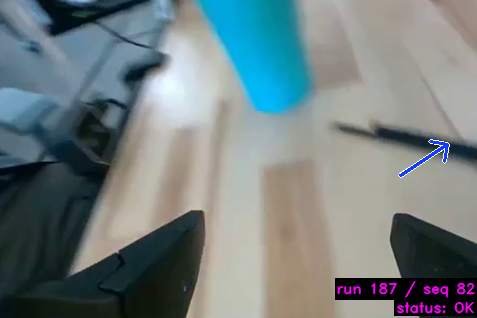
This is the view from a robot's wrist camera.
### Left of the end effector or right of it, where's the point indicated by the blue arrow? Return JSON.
{"answer": "right"}

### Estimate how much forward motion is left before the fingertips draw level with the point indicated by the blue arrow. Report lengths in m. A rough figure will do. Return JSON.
{"answer_m": 0.11}

